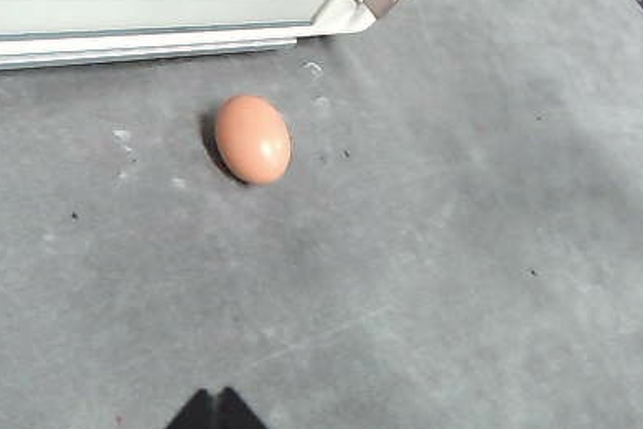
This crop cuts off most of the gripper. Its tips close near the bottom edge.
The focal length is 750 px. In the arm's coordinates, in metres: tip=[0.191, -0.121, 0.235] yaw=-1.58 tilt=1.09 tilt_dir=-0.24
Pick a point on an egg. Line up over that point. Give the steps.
Egg: at (254, 141)
Where the gripper would land: below the image
Gap right in the image ≈ 0.100 m
Gap up in the image ≈ 0.268 m
Image right, in the arm's axes = (cos(yaw), sin(yaw)) = (cos(-1.58), sin(-1.58)) = (-0.009, -1.000)
Image up, in the arm's axes = (-sin(yaw), cos(yaw)) = (1.000, -0.009)
Move = gap right × image right + gap up × image up = 0.100 × (-0.009, -1.000) + 0.268 × (1.000, -0.009) = (0.267, -0.102) m
Target = tip + move = (0.191, -0.121) + (0.267, -0.102) = (0.458, -0.223) m
Distance to move = √(0.267² + (-0.102)²) = 0.286 m
Already lined up (within 0.02 m)? 0.286 ≥ 0.02, so no
